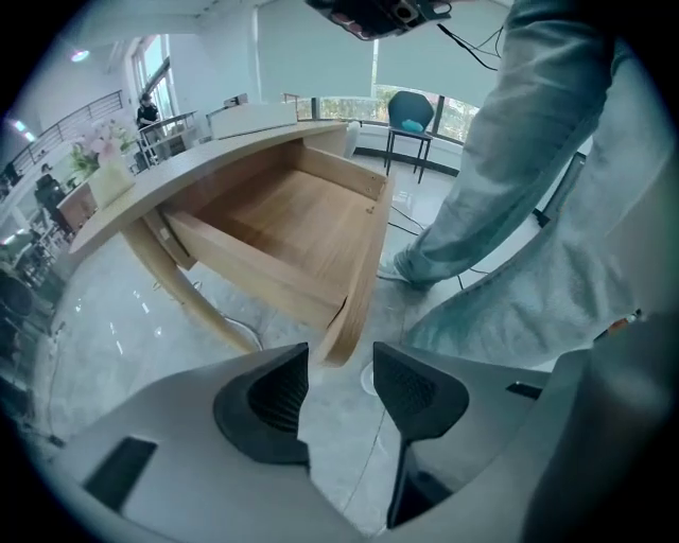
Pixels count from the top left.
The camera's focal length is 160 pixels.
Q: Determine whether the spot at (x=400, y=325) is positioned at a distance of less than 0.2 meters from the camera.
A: No
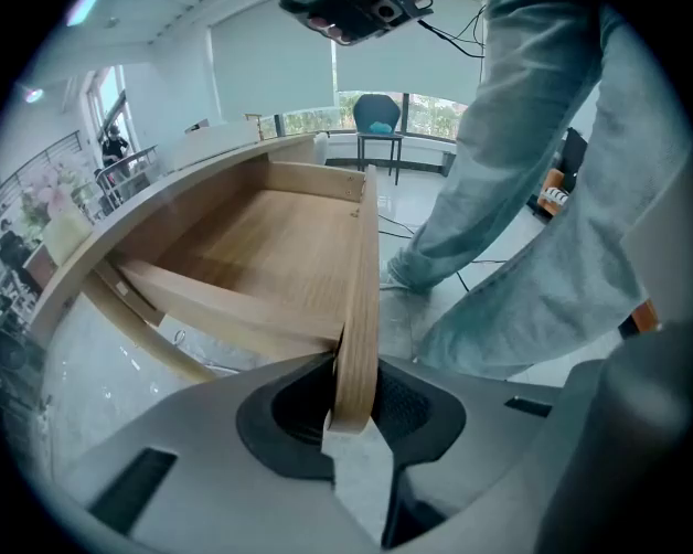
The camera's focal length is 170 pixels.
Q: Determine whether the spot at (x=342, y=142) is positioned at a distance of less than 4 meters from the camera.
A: Yes
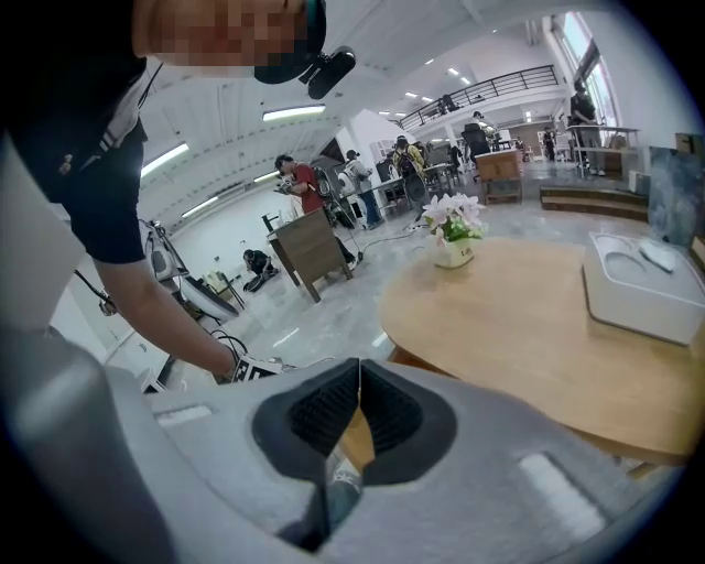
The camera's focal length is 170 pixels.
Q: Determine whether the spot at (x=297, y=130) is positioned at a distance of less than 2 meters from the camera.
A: No
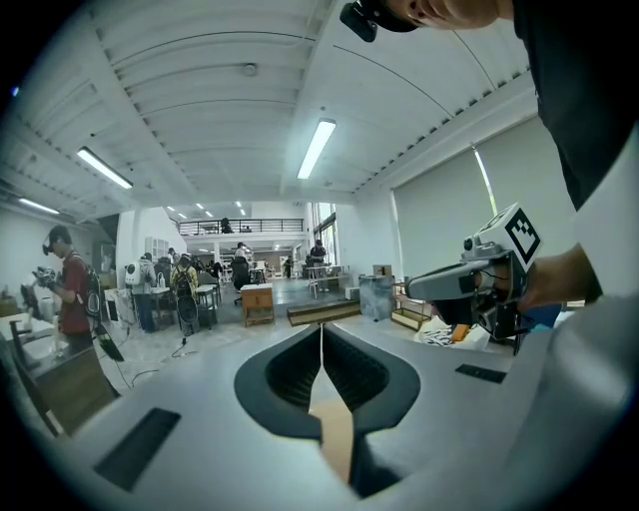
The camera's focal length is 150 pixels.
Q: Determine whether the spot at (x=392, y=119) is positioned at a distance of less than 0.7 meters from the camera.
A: No
